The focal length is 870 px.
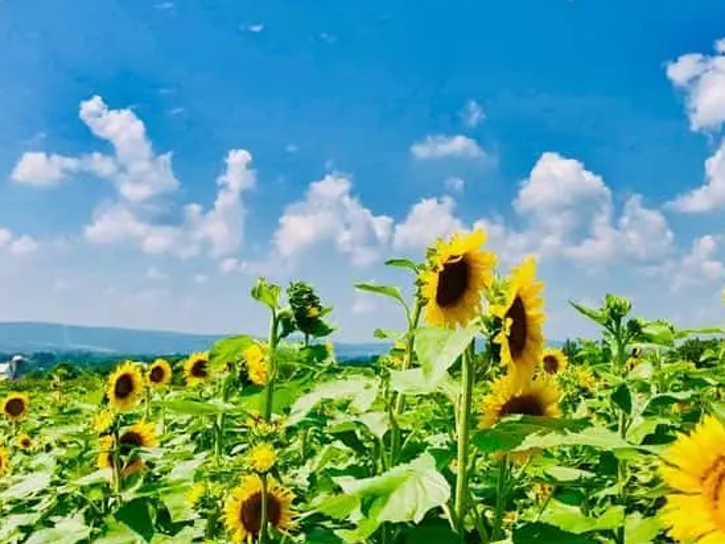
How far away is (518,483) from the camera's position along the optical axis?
2.79 m

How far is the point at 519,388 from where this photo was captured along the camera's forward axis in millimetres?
2529

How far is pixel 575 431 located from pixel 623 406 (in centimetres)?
118

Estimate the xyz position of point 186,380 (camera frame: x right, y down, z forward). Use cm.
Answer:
(-128, 80, 643)

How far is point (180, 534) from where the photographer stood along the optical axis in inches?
99.8

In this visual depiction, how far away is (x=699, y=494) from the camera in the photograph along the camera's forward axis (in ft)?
5.48

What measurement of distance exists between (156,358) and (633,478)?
4.48m

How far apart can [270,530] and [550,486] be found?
1.26 m

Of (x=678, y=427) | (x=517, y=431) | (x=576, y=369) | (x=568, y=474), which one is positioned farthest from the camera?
(x=576, y=369)

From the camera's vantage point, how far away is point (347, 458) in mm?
3418

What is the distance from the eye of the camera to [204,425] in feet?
15.7

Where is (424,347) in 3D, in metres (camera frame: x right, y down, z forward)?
(0.14, 0.17, 1.96)

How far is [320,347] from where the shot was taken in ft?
12.0

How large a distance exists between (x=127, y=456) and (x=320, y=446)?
0.86m

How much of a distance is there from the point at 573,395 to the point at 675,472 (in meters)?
4.18

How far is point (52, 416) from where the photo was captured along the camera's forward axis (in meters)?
6.98

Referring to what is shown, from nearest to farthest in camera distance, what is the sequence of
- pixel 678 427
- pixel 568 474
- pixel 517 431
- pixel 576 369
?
pixel 517 431, pixel 568 474, pixel 678 427, pixel 576 369

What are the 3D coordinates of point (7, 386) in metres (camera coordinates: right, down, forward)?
(-4.25, 1.37, 10.71)

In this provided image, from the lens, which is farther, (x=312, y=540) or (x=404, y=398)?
(x=404, y=398)

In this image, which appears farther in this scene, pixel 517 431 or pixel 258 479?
pixel 258 479

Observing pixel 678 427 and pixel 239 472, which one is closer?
pixel 239 472

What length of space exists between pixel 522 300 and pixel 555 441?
1.44 feet

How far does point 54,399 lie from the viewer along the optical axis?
979cm
